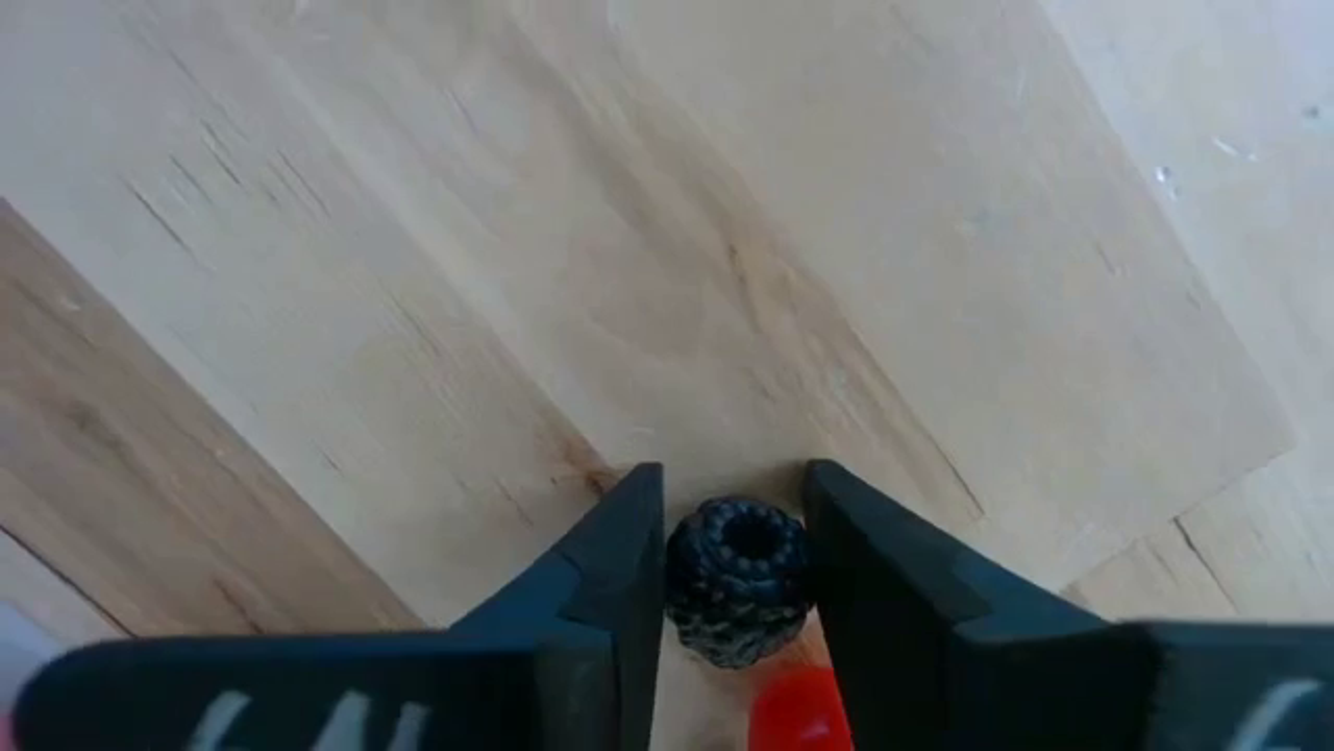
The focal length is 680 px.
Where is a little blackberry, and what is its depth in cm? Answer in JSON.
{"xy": [738, 593], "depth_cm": 9.1}
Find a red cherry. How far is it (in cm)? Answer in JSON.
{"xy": [799, 720], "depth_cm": 10.3}
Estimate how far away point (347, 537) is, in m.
0.109
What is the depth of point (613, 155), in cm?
9.4
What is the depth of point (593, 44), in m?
0.091
